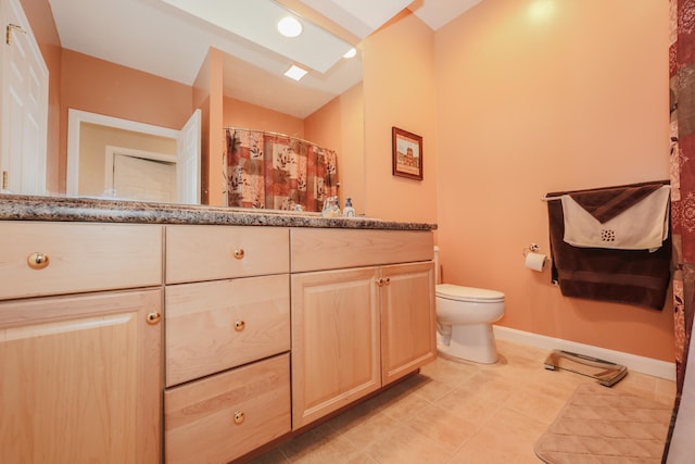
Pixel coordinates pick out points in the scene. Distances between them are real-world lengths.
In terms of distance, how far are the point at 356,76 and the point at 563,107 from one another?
4.52 feet

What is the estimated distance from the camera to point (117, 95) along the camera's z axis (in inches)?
43.5

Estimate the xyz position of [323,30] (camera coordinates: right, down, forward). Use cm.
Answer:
(-15, -127, 174)

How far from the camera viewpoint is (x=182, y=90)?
1.25 metres

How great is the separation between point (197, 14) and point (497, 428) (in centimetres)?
229

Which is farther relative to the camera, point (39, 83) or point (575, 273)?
point (575, 273)

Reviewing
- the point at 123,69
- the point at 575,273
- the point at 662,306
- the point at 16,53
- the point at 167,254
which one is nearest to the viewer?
the point at 167,254

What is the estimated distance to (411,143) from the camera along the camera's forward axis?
222 centimetres

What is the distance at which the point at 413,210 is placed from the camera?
2242 millimetres

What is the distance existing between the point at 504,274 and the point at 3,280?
2414mm

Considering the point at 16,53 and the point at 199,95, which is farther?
the point at 199,95

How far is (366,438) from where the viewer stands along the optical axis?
109 centimetres

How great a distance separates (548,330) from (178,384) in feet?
7.11

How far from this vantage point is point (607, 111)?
1.65 meters

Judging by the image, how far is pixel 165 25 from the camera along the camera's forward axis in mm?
1233

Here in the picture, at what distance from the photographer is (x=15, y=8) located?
896mm

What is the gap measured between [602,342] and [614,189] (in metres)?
0.92

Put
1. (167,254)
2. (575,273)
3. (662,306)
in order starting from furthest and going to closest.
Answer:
(575,273)
(662,306)
(167,254)

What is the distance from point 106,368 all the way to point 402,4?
2.29m

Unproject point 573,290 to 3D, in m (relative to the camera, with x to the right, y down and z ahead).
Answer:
(1.42, 0.37, 1.72)

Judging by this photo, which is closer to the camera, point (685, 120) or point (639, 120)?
point (685, 120)

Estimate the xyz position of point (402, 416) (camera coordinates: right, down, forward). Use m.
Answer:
(0.24, 0.82, 1.22)

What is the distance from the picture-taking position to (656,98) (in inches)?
58.5
